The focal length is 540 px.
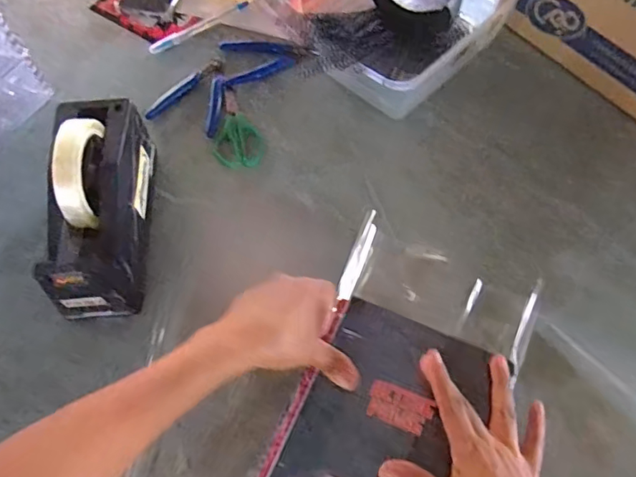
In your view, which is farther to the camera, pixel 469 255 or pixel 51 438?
pixel 469 255

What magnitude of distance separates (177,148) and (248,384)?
0.285 m

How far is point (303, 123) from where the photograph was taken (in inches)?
24.91

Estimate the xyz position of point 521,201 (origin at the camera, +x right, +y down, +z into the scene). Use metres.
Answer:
(0.217, -0.039, 0.572)

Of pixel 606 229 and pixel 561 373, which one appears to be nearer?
pixel 561 373

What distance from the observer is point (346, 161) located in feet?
1.986

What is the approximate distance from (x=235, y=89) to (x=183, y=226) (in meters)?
0.204

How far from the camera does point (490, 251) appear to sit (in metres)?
0.546

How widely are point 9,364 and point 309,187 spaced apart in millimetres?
352

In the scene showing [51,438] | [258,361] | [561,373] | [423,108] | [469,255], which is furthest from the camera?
[423,108]

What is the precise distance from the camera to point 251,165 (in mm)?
605

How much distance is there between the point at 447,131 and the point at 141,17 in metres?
0.443

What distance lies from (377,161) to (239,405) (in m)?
0.298

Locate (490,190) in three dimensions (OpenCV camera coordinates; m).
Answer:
(0.187, -0.052, 0.581)

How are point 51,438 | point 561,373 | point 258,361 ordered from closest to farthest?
1. point 51,438
2. point 258,361
3. point 561,373

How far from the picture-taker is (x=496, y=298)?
0.521m

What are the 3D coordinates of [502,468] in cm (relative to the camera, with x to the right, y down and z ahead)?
(12.9, 16.1, 37.4)

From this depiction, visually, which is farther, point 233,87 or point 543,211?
point 233,87

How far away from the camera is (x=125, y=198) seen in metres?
0.519

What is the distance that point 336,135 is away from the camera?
62.3cm

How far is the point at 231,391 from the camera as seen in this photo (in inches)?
19.78

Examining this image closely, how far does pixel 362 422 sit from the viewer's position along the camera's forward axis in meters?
0.420

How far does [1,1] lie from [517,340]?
812mm
